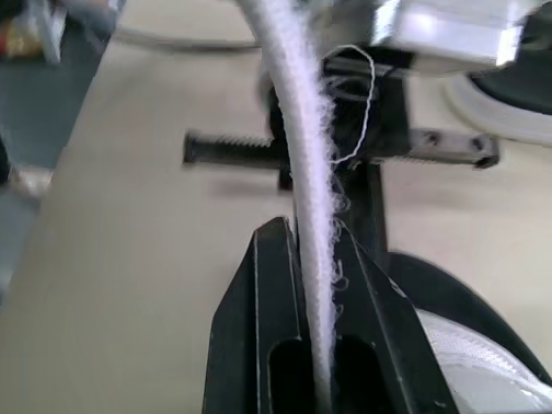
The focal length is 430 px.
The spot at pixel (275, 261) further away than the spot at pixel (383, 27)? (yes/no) no
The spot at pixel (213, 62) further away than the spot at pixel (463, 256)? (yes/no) yes
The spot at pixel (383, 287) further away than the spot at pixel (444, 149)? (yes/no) no
